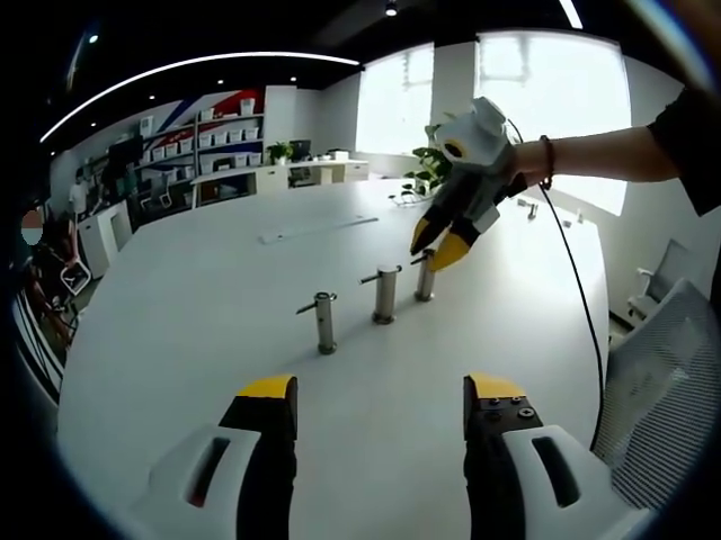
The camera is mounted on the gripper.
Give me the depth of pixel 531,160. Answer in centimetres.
20.4 centimetres
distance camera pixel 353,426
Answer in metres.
0.153 metres
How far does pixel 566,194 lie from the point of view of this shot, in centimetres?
163.6 centimetres
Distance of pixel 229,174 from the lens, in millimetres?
2696 millimetres
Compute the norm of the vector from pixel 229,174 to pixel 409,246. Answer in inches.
132.1 inches
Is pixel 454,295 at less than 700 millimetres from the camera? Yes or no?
yes
